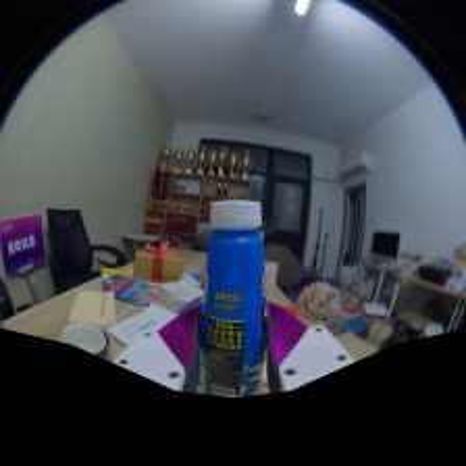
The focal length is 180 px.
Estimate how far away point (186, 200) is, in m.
3.154
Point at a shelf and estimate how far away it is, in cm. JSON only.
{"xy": [202, 184], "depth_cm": 308.9}
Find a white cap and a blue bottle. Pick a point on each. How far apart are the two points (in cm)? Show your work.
White cap: at (236, 213), depth ≈ 9.8 cm
Blue bottle: at (234, 292), depth ≈ 9.5 cm
Offset in the image plane ≈ 4.3 cm
Depth offset = 9.8 - 9.5 = 0.3 cm
Straight-line distance = √(offset in the image plane² + depth offset²) = √(4.3² + 0.3²) = 4.3 cm
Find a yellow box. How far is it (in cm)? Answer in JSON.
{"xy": [159, 263], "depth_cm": 68.0}
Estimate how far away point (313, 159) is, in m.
3.376
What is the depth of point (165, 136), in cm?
311.1
